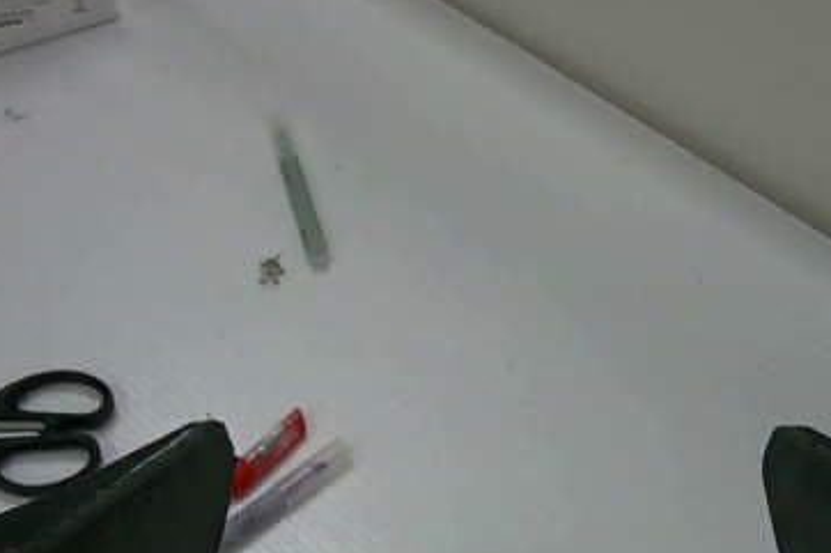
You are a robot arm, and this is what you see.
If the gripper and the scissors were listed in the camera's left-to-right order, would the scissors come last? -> no
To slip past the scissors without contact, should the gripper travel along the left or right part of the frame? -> right
